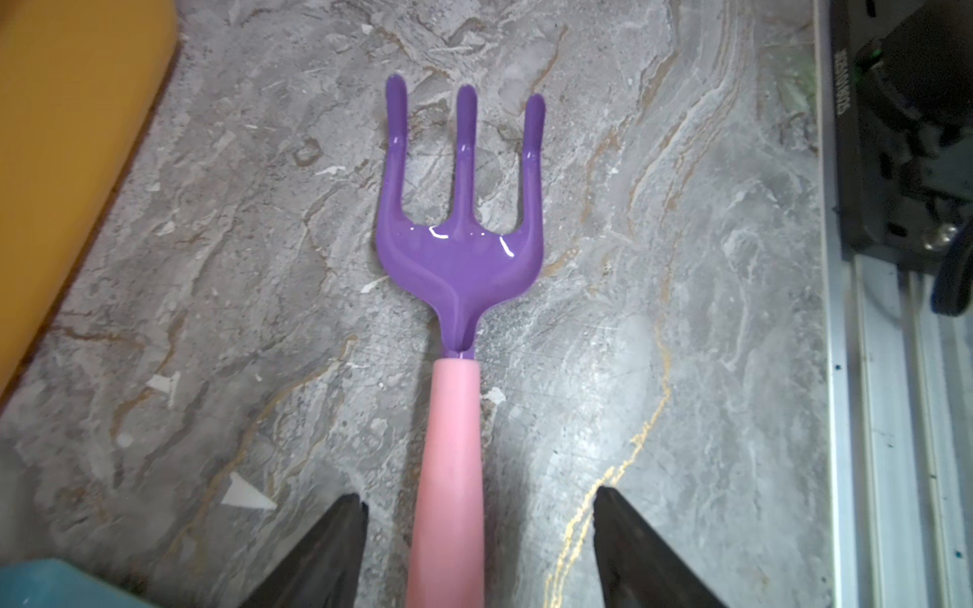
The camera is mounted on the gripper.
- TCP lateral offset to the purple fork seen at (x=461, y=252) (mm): left by 7
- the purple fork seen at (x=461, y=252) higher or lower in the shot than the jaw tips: higher
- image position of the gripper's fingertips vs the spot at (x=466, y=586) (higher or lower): higher
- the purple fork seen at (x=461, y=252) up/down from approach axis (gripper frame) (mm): up by 46
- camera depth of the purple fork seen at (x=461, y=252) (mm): 137
